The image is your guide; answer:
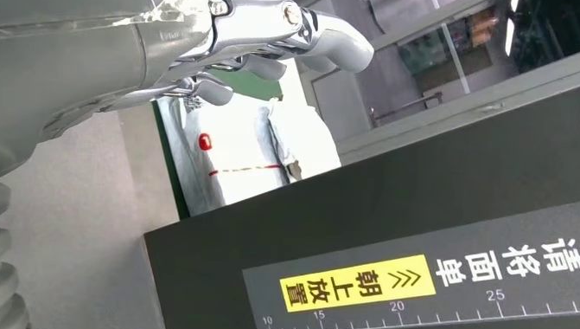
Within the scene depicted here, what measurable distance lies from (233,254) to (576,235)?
180 mm

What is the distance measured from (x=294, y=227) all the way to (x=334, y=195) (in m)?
0.033

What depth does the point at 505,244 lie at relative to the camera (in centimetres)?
17.3

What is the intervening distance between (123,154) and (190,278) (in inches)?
4.57

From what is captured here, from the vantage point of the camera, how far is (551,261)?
0.166 m

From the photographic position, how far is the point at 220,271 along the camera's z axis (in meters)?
0.251

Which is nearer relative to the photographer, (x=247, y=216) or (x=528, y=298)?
(x=528, y=298)

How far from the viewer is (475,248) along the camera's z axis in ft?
0.587

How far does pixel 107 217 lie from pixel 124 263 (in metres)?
0.036

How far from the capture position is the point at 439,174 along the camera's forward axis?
0.186 meters

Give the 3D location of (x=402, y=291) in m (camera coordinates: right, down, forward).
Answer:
(0.058, 0.065, 0.195)

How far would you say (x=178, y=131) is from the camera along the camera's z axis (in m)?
0.384

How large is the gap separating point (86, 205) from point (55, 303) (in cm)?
6.8

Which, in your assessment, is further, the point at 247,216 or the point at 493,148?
the point at 247,216

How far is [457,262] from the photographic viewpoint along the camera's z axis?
0.183 meters

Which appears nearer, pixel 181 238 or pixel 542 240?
pixel 542 240

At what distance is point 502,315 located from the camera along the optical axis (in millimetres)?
174

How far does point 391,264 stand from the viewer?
0.197 m

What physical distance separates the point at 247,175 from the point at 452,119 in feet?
6.898

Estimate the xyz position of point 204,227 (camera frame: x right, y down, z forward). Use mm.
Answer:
(-60, 44, 258)

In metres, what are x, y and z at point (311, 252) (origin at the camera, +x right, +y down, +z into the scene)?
(0.012, 0.051, 0.219)
